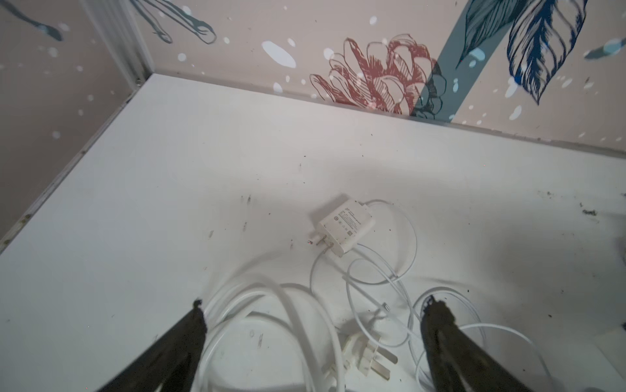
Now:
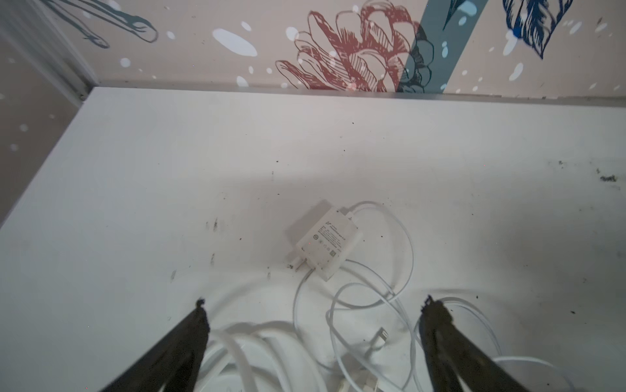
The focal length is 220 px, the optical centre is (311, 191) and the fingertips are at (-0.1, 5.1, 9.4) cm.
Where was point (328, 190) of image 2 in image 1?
[347, 186]
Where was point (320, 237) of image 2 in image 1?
[339, 219]
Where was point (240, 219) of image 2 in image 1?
[270, 198]
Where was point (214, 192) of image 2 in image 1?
[249, 173]
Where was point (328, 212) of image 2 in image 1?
[347, 201]
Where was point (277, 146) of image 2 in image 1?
[305, 144]
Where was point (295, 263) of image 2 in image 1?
[315, 240]
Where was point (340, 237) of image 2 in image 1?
[357, 221]
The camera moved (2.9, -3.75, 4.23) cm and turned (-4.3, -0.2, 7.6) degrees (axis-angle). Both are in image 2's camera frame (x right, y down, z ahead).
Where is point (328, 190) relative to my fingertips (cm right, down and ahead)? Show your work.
In image 1: (347, 186)
Lens distortion: small
With the camera's turn undone = (347, 186) rotated by (4.3, 0.2, -7.6) degrees = (346, 165)
Parallax in y = 165 − 190 = -25 px
Pixels from centre = 165 − 191 = -26 px
Depth = (focal length × move down − pixels from centre × move ahead) ÷ parallax = (220 × (-3.75) − (-26) × 4.23) ÷ (-25) = (-825 − (-109.98)) ÷ (-25) = -715.02 ÷ (-25) = 28.6 cm
Right of the camera = (x − centre x) × depth ÷ focal length = (328 − 311) × 28.6 ÷ 220 = 2.2 cm
Down from the camera = (y − centre y) × depth ÷ focal length = (190 − 191) × 28.6 ÷ 220 = -0.1 cm
From the fingertips = (right, down, depth) − fingertips = (2.2, -0.1, 28.6) − (-0.1, 5.1, 9.4) = (2.3, -5.2, 19.2) cm
Between the fingers? no
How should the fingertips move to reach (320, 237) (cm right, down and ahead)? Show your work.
In image 1: (339, 219)
Lens distortion: small
With the camera's turn undone = (339, 219) rotated by (4.3, 0.2, -7.6) degrees = (342, 198)
Parallax in y = 198 − 237 = -39 px
Pixels from centre = 198 − 191 = 7 px
Depth = (focal length × move down − pixels from centre × move ahead) ÷ parallax = (220 × (-3.75) − 7 × 4.23) ÷ (-39) = (-825 − 29.61) ÷ (-39) = -854.61 ÷ (-39) = 21.9 cm
Right of the camera ≈ 0.9 cm
Down from the camera ≈ 4.3 cm
From the fingertips = (right, down, depth) − fingertips = (0.9, 4.3, 21.9) − (-0.1, 5.1, 9.4) = (1.0, -0.8, 12.5) cm
Between the fingers? no
